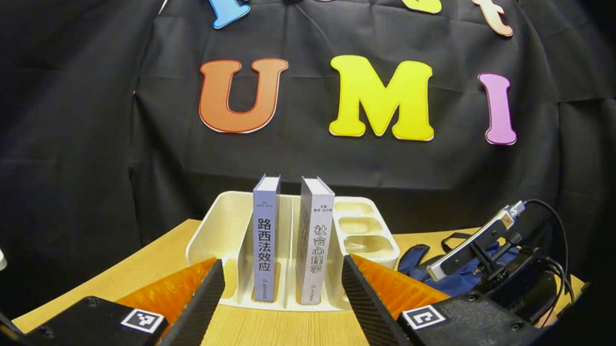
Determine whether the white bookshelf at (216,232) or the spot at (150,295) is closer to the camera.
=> the spot at (150,295)
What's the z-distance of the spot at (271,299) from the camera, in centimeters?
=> approx. 37.1cm
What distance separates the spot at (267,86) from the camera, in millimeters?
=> approx. 735mm
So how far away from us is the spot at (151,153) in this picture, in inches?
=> approx. 28.3in
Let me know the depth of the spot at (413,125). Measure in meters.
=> approx. 0.707m
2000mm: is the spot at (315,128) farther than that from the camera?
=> no
